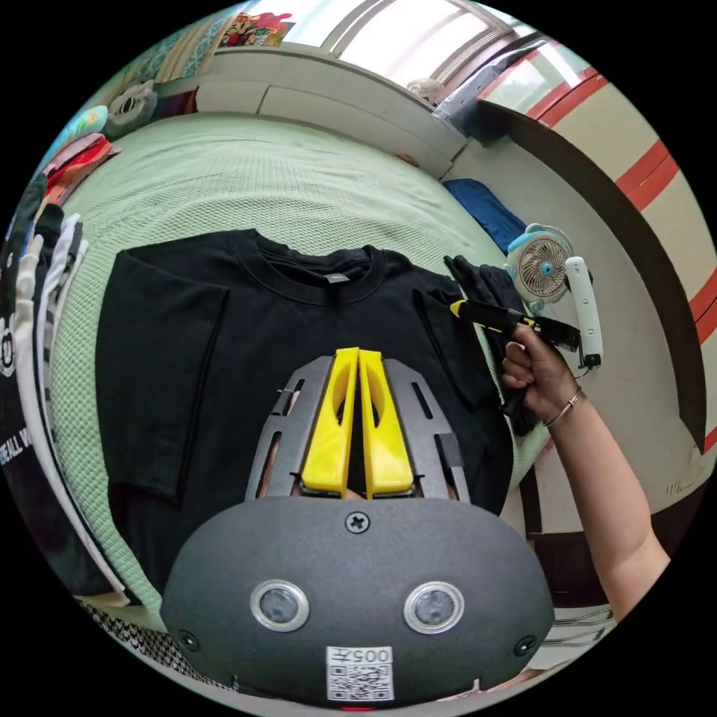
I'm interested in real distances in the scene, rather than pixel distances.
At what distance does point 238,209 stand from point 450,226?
742mm

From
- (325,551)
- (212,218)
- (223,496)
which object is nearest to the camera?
(325,551)

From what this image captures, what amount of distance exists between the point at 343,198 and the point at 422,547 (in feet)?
1.876

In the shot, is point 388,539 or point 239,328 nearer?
point 388,539

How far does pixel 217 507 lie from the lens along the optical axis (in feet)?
0.444

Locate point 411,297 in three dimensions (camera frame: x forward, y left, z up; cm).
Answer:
(34.3, -8.5, 11.5)

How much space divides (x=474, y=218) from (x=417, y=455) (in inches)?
64.18

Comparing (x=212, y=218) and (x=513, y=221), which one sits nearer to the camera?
(x=212, y=218)

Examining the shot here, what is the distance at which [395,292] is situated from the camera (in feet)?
1.090

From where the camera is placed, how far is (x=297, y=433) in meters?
0.075

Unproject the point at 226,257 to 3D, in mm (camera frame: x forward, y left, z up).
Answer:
(212, 172, 136)

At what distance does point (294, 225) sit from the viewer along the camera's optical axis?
295mm

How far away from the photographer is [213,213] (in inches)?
9.06

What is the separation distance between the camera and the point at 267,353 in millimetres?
208

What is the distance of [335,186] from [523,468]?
81.1cm

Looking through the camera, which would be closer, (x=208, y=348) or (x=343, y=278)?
(x=208, y=348)

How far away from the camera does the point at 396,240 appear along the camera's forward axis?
0.420m

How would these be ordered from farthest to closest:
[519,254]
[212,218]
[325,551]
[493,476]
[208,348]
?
[519,254] → [493,476] → [212,218] → [208,348] → [325,551]

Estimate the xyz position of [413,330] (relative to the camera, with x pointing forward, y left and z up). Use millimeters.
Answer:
(312, -78, 52)

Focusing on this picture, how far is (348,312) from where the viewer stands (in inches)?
10.85

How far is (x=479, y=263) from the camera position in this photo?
618 mm

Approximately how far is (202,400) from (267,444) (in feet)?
0.488

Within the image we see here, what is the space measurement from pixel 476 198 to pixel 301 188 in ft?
4.703
